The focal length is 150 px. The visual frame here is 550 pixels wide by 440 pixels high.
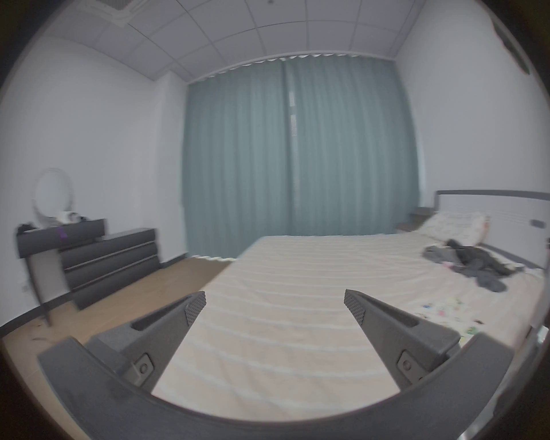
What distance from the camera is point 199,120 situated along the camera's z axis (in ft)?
5.95

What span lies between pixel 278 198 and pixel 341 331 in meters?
1.55

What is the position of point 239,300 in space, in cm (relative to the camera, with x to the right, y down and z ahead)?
(-13.2, 31.0, 52.2)

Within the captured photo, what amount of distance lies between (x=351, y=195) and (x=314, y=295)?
1.42 m

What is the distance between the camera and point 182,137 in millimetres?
1896

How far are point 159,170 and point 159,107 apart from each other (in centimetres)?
92.4

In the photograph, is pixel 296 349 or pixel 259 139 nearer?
pixel 296 349

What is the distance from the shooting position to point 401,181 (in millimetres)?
1495

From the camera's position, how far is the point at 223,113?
1737 mm

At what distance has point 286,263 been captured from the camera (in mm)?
860

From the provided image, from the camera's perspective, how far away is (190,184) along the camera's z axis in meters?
1.97

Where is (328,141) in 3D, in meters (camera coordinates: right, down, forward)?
(0.627, -0.920, 1.546)

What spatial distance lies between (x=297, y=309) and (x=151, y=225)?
6.664 feet

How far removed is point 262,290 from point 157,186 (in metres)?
1.91

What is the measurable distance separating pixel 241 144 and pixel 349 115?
139.9cm

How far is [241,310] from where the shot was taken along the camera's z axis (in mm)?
468

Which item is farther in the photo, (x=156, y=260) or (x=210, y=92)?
(x=210, y=92)

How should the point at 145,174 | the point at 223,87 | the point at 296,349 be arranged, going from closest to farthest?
the point at 296,349, the point at 145,174, the point at 223,87

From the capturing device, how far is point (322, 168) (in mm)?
1613

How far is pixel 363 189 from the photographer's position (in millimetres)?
1564

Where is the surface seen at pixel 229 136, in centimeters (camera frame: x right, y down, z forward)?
(-59.9, -111.1, 176.9)

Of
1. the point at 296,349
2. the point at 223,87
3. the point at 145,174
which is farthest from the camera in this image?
the point at 223,87
